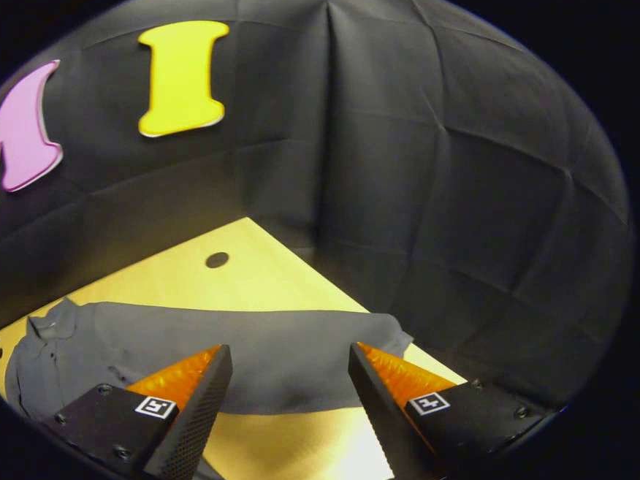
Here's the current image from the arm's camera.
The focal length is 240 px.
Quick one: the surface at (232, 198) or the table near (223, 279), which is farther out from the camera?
the surface at (232, 198)
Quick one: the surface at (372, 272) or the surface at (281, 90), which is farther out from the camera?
the surface at (372, 272)
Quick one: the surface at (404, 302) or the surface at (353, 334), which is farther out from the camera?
the surface at (404, 302)
